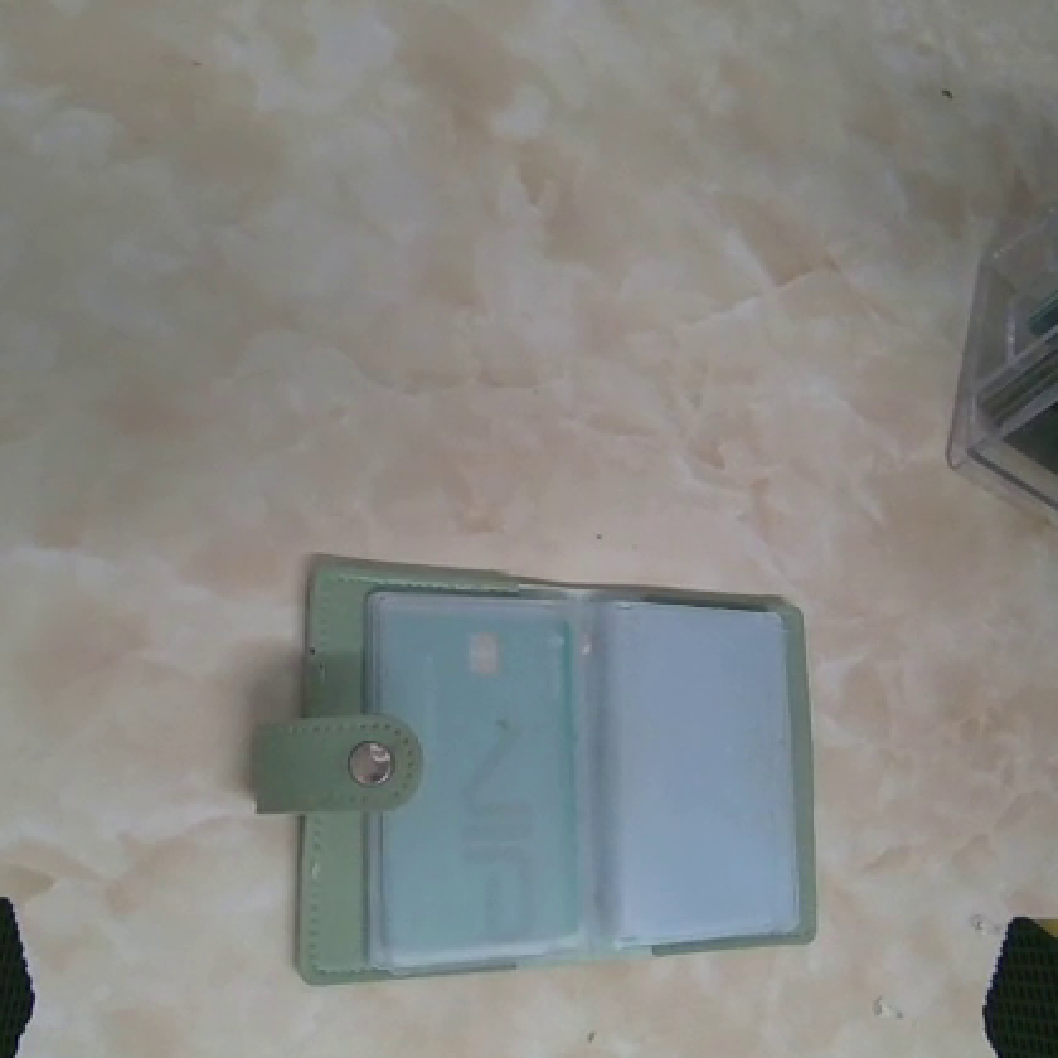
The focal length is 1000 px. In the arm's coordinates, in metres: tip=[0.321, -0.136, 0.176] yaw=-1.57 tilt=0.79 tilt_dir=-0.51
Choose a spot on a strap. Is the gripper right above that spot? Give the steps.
Strap: pixel (358, 762)
Going straight down, the gripper lands at: (210, 871)
Error right in the picture ≈ 0.027 m
Error up in the picture ≈ 0.025 m
Picture right, in the arm's axes = (cos(yaw), sin(yaw)) = (cos(-1.57), sin(-1.57)) = (0.001, -1.000)
Picture up, in the arm's axes = (-sin(yaw), cos(yaw)) = (1.000, 0.001)
Move = error right × picture right + error up × picture up = 0.027 × (0.001, -1.000) + 0.025 × (1.000, 0.001) = (0.025, -0.027) m
Target = tip + move = (0.321, -0.136) + (0.025, -0.027) = (0.346, -0.163) m
Distance to move = √(0.025² + (-0.027)²) = 0.037 m
Lined up (within 0.02 m)? 0.037 ≥ 0.02, so no
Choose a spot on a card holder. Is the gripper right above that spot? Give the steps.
Card holder: pixel (600, 799)
Going straight down, the gripper lands at: (210, 871)
Error right in the picture ≈ 0.104 m
Error up in the picture ≈ 0.018 m
Picture right, in the arm's axes = (cos(yaw), sin(yaw)) = (cos(-1.57), sin(-1.57)) = (0.001, -1.000)
Picture up, in the arm's axes = (-sin(yaw), cos(yaw)) = (1.000, 0.001)
Move = error right × picture right + error up × picture up = 0.104 × (0.001, -1.000) + 0.018 × (1.000, 0.001) = (0.018, -0.104) m
Target = tip + move = (0.321, -0.136) + (0.018, -0.104) = (0.339, -0.240) m
Distance to move = √(0.018² + (-0.104)²) = 0.106 m
Lined up (within 0.02 m)? 0.106 ≥ 0.02, so no
